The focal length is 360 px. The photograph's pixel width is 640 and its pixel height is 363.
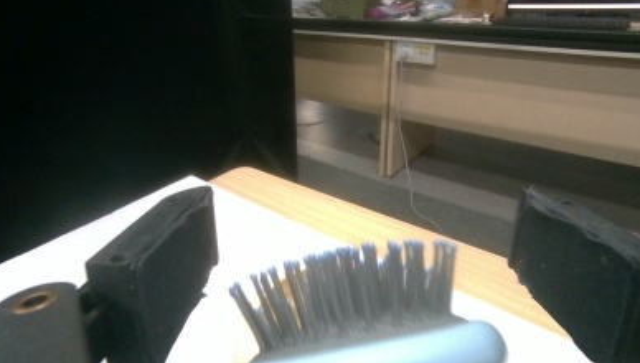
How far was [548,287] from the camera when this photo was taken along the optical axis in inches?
3.18

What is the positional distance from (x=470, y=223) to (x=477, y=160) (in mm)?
641

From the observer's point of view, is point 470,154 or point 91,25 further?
point 470,154

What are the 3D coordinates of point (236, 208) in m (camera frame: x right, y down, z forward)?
(-0.109, 0.036, 0.473)

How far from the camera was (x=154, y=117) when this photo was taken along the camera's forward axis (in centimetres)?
126.9

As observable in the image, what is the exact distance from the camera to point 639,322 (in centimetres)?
6.1

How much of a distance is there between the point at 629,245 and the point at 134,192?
1.431m

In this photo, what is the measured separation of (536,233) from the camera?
0.083 m

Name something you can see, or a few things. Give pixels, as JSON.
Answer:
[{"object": "grey-blue brush", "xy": [368, 329]}]

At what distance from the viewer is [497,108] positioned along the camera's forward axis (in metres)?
1.440

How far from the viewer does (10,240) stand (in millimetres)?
1072

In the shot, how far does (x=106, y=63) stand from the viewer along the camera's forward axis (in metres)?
1.109

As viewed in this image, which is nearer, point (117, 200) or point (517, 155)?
point (117, 200)

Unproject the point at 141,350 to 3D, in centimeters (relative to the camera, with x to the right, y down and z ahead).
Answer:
(-3.2, 3.1, 6.6)

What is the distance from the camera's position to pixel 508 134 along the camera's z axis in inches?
57.46

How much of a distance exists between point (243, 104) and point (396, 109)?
0.727 metres

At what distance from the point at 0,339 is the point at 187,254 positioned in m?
0.032
